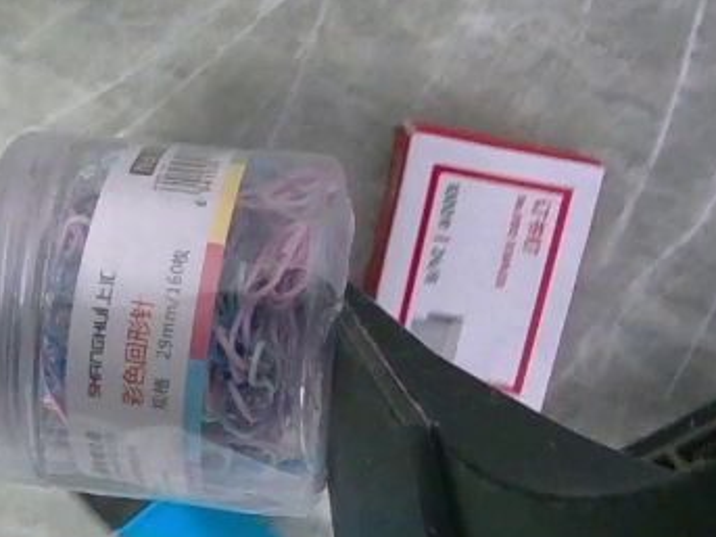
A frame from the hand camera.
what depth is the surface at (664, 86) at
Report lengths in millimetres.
About 194 mm from the camera.
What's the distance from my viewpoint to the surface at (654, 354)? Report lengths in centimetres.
Roughly 20.8 cm from the viewpoint.
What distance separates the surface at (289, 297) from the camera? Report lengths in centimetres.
It's 12.6 cm away.
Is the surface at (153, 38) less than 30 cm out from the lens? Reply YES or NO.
YES.
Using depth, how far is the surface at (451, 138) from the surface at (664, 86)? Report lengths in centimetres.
Roughly 4.7 cm.
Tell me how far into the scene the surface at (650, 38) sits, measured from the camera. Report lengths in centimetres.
That's 19.1 cm.
